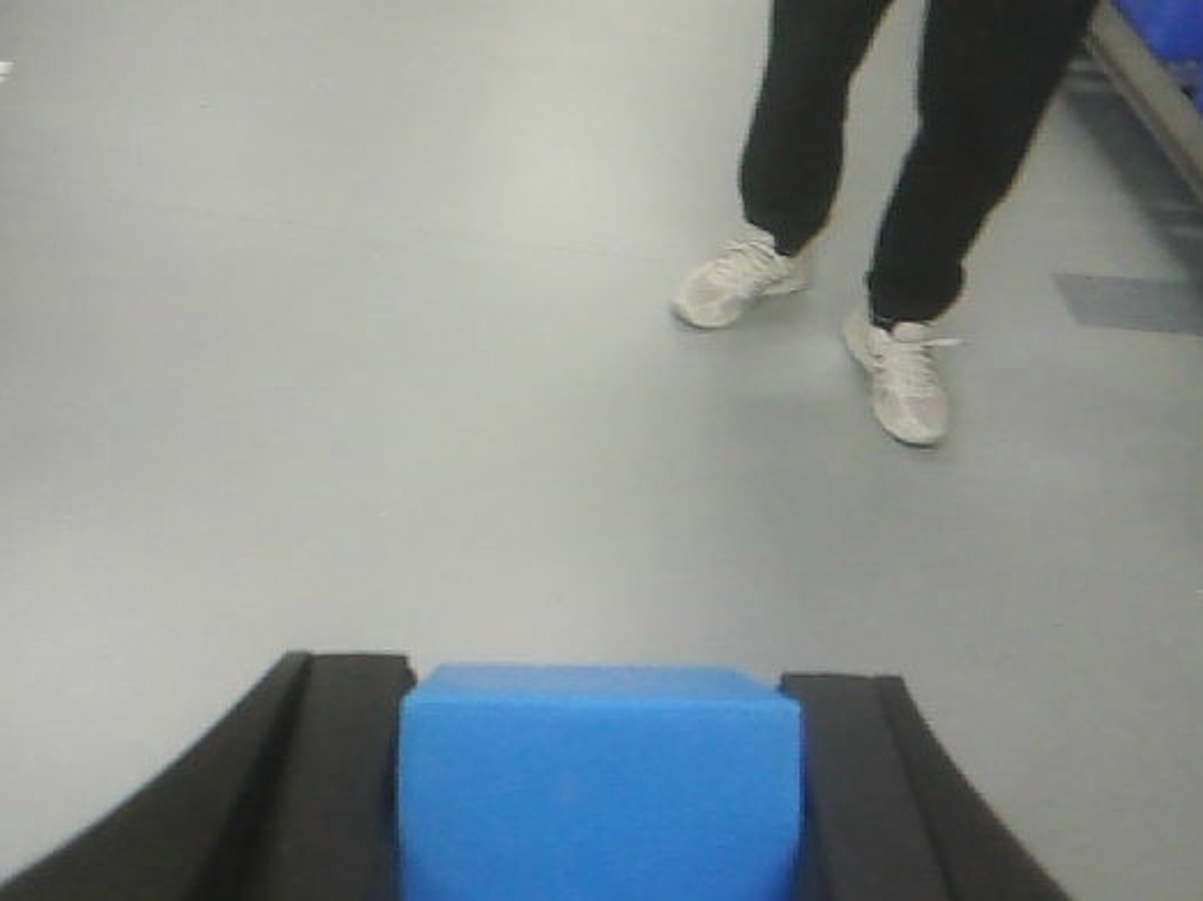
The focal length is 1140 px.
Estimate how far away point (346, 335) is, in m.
1.659
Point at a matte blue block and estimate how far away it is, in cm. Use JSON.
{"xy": [598, 886], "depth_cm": 9.9}
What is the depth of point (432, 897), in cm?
9.9
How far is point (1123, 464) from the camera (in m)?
1.640
